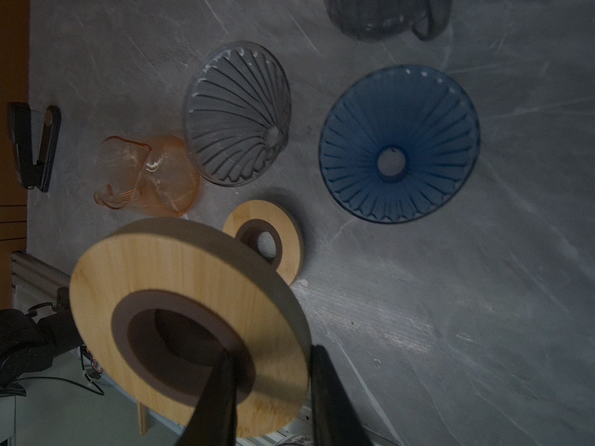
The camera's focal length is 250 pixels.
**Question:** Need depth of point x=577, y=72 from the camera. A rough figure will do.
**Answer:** 0.19 metres.

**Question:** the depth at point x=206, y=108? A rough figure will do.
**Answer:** 0.23 metres.

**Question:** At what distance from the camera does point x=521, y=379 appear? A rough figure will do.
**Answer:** 0.22 metres.

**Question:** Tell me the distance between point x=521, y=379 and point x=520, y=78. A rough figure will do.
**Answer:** 0.22 metres.

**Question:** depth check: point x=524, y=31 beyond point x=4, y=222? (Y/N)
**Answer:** N.

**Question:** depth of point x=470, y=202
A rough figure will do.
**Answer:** 0.22 metres.

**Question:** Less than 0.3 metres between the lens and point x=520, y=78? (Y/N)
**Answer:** Y.

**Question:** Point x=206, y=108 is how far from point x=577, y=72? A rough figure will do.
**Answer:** 0.29 metres.

